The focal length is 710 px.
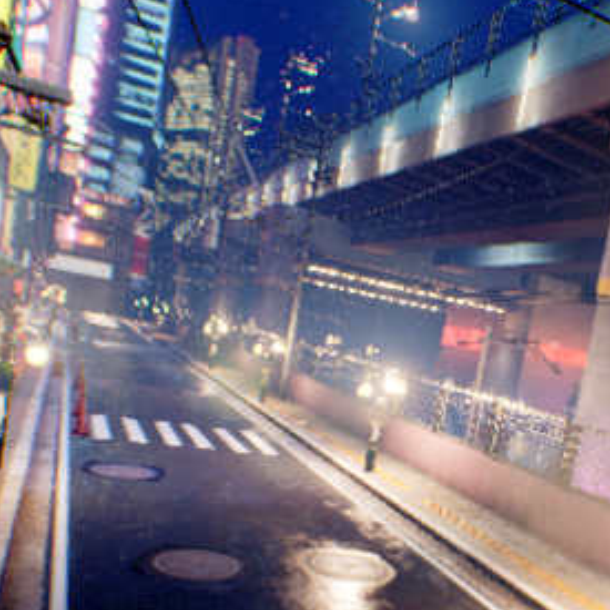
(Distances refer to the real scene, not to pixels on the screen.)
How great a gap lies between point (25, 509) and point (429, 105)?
20213 millimetres

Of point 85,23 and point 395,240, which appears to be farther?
point 85,23

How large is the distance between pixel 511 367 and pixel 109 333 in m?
28.1

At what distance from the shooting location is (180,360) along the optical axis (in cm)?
4120

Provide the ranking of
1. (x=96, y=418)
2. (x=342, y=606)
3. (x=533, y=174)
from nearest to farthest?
(x=342, y=606), (x=96, y=418), (x=533, y=174)

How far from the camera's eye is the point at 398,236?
36.0 m

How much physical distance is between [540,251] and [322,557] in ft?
86.4

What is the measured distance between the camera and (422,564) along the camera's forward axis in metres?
10.2

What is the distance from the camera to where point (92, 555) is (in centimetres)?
913

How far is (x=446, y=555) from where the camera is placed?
1080 cm

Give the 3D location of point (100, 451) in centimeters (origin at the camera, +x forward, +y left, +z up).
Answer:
(1523, 399, -305)

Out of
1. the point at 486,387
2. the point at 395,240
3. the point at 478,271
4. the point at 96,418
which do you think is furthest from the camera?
the point at 486,387

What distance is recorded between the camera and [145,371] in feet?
106

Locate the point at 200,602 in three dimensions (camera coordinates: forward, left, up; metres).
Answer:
(7.98, 1.16, -3.36)

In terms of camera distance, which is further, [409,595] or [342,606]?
[409,595]

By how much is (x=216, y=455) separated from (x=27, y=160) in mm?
16042

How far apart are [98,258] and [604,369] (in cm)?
7760

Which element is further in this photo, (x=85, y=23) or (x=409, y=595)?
(x=85, y=23)

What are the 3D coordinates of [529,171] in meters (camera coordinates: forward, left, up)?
(23.06, -7.31, 4.27)

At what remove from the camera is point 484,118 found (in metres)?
22.1

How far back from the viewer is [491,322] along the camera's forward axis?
50.6 m

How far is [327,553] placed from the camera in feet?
33.7

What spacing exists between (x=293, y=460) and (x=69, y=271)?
72.0 meters
